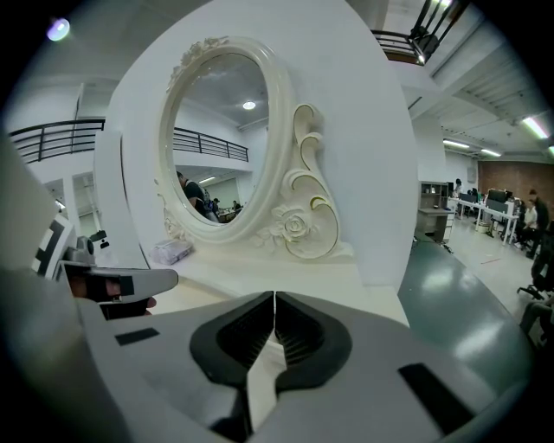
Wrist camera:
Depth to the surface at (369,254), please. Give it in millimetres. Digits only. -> 259
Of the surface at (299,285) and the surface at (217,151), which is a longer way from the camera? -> surface at (217,151)
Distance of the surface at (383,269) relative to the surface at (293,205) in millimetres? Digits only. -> 269
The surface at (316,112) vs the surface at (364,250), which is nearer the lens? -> surface at (316,112)
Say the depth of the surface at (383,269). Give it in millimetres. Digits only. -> 257
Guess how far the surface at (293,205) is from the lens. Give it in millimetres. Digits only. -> 257
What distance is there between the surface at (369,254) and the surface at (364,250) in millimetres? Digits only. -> 17
